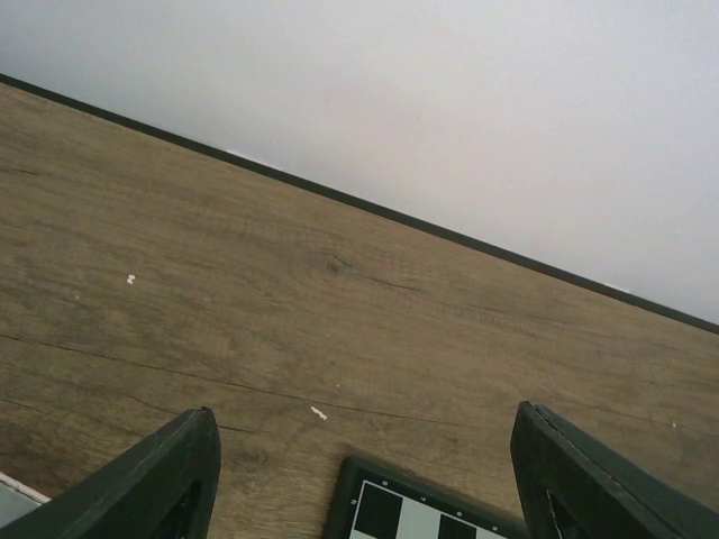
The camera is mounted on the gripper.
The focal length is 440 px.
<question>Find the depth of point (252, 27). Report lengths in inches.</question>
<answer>14.9 in</answer>
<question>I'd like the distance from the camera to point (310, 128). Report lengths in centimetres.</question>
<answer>45.6 cm</answer>
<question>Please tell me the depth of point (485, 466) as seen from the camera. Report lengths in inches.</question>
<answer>14.9 in</answer>
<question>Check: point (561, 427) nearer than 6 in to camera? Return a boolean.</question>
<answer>true</answer>
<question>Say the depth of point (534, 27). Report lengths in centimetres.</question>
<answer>36.5 cm</answer>
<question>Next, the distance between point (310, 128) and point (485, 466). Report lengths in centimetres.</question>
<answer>36.4 cm</answer>
